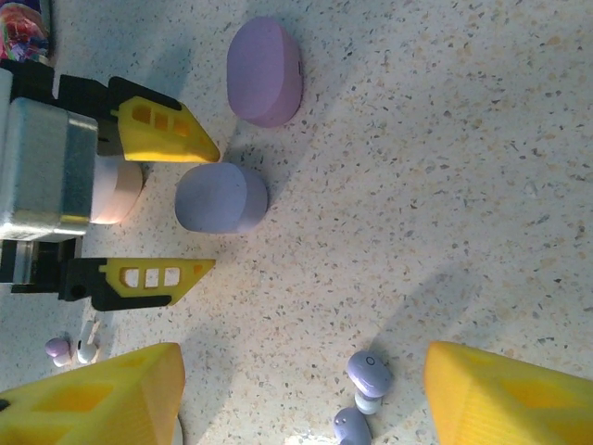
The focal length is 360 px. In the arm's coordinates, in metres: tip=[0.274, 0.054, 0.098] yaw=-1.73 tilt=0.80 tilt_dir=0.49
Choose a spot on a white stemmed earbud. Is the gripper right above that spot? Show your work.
White stemmed earbud: at (87, 349)
Going straight down, the gripper lands at: (404, 323)
Offset right in the image: about -0.256 m
Offset up in the image: about -0.034 m
Image right, in the arm's axes = (cos(yaw), sin(yaw)) = (cos(-1.73), sin(-1.73)) = (-0.159, -0.987)
Image up, in the arm's axes = (-sin(yaw), cos(yaw)) = (0.987, -0.159)
Move = offset right * image right + offset up * image up = -0.256 * (-0.159, -0.987) + (-0.034) * (0.987, -0.159) = (0.007, 0.258) m
Target = tip + move = (0.274, 0.054) + (0.007, 0.258) = (0.281, 0.312) m
Length of the move = sqrt(0.007^2 + 0.258^2) = 0.258 m
Lined up (within 0.02 m)? 0.258 >= 0.02, so no
